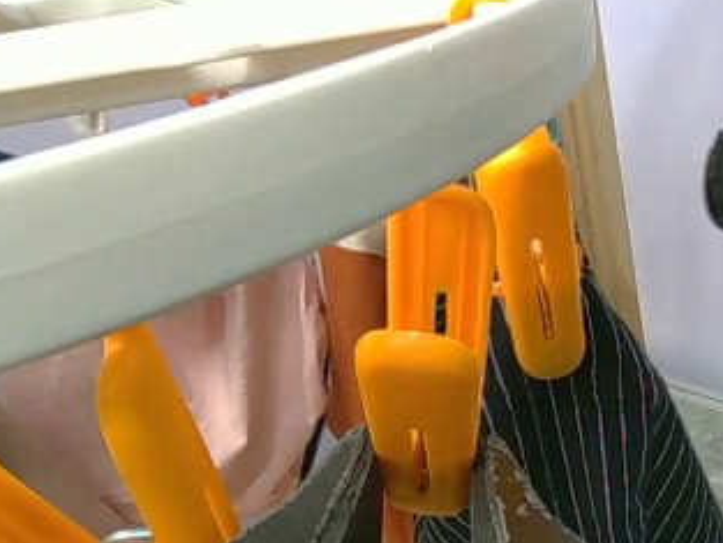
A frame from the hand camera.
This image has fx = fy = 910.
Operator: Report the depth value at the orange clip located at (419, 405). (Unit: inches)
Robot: 4.8 in, roughly.
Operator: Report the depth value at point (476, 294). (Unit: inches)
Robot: 5.2 in, roughly.
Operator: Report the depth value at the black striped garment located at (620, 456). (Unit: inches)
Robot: 7.6 in, roughly.
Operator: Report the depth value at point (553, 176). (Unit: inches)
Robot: 6.3 in, roughly.
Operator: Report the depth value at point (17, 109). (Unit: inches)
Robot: 7.3 in, roughly.
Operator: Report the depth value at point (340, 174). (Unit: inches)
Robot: 3.7 in, roughly.
